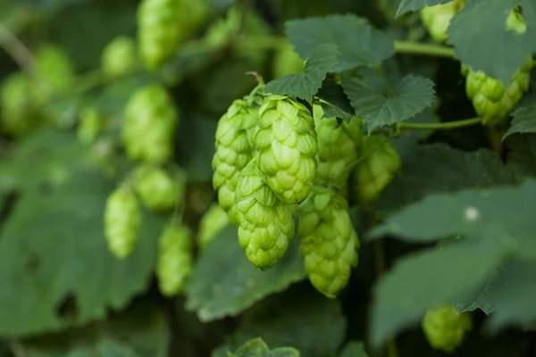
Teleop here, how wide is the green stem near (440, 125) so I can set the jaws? 0.002 meters
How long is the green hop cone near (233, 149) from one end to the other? 0.038 meters
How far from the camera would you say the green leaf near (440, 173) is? 0.350 meters
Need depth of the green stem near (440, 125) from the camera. 0.342 meters
